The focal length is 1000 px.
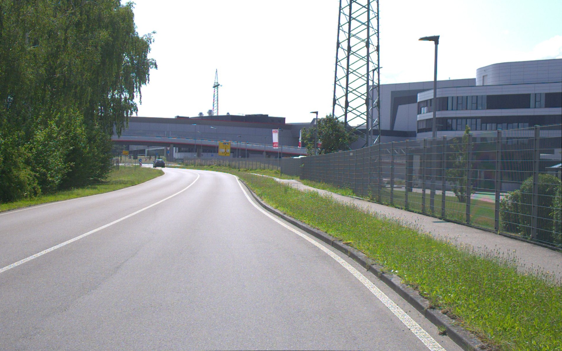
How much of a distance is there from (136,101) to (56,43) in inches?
897

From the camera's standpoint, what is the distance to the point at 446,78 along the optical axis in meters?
27.7

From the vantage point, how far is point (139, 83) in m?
67.5

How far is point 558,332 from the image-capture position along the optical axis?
25.9ft

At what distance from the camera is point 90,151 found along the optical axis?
51.7 metres

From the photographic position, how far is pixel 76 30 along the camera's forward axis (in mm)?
48034

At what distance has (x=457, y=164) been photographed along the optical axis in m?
25.1

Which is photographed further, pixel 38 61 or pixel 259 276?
pixel 38 61

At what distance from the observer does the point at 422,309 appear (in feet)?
33.1

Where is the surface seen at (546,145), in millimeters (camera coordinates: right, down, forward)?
(4794, -479, 17999)

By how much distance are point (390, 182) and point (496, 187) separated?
1401cm

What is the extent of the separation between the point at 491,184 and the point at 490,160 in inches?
20.3

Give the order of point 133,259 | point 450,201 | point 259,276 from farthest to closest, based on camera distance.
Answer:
point 450,201 → point 133,259 → point 259,276

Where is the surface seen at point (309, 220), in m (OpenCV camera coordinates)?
(0.71, 1.13, 23.41)

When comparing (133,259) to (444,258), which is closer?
(444,258)

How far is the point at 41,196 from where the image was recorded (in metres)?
35.5

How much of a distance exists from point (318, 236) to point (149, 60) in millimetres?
50807

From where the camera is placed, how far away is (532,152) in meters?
18.8

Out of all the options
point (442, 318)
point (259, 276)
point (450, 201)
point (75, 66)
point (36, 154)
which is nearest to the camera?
point (442, 318)

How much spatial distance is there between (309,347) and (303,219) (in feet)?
52.2

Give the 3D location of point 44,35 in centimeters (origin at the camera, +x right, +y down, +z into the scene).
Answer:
(-930, -539, 3979)

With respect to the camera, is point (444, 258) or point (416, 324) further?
point (444, 258)

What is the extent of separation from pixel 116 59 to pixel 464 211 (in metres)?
35.8
